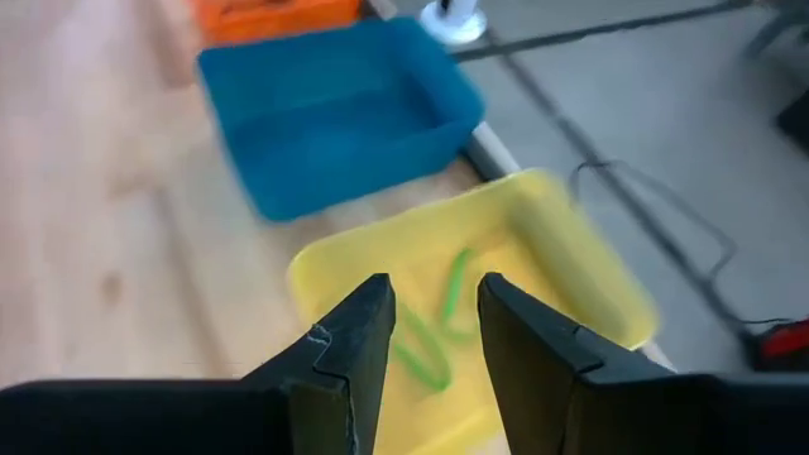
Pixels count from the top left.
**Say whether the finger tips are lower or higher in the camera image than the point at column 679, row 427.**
Higher.

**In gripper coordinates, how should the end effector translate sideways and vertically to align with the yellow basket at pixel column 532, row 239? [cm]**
Right: 8.7 centimeters and down: 6.4 centimeters.

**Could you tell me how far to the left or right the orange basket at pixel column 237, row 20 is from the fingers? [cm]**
Left: 14.5 centimeters.

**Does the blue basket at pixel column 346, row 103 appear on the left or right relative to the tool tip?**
Left.

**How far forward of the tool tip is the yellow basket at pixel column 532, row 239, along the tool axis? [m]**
0.191 meters.

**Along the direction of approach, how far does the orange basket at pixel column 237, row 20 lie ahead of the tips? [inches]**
10.7 inches.

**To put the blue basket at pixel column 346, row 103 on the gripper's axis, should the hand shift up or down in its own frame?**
Up.

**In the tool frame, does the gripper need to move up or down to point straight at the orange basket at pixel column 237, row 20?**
Up.

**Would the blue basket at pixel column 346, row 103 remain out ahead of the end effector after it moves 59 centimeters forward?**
No.

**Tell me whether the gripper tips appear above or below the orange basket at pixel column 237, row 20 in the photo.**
Below.

